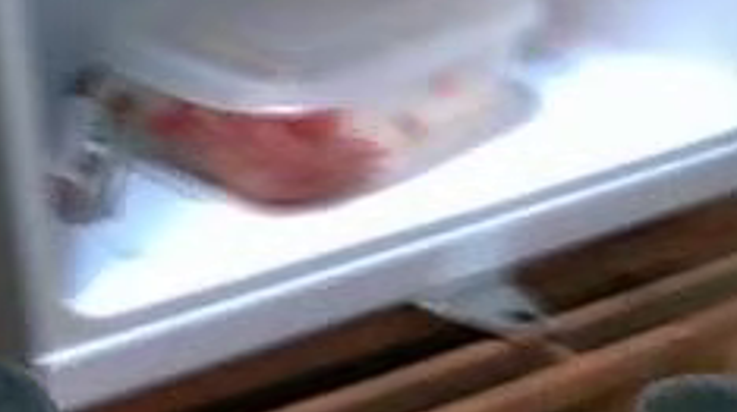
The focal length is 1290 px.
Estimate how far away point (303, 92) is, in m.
0.51
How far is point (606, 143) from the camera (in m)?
0.59
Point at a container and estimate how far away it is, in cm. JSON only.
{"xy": [307, 80], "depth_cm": 51.2}
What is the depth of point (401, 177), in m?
0.56
